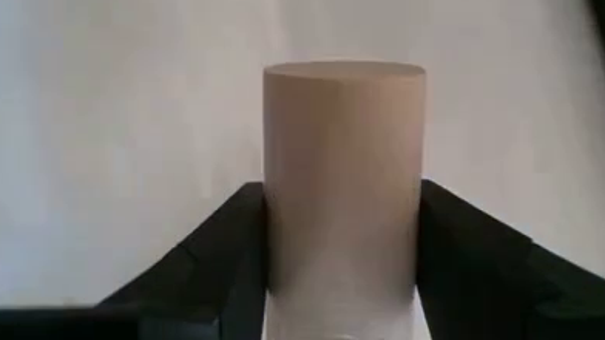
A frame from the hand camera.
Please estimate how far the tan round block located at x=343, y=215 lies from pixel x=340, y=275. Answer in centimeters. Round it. 1 centimeter
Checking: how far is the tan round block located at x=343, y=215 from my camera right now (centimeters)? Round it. 9 centimeters
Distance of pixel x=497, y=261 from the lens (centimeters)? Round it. 7 centimeters
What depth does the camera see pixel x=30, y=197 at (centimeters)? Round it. 21 centimeters
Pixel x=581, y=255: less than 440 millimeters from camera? yes
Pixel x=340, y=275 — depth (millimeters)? 93 millimeters
